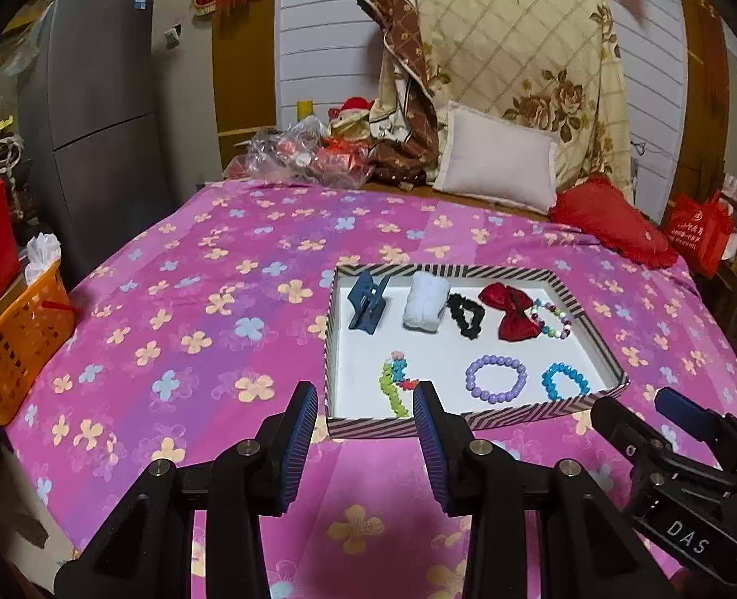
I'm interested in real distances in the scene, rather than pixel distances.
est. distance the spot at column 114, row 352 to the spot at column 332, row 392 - 31.0 cm
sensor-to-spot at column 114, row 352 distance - 30.3 cm
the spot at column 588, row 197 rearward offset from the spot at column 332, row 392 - 42.1 cm
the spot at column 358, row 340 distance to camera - 33.8 cm
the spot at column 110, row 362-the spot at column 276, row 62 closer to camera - The spot at column 110, row 362
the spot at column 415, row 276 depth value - 37.3 cm
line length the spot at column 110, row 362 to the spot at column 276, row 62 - 124.6 cm
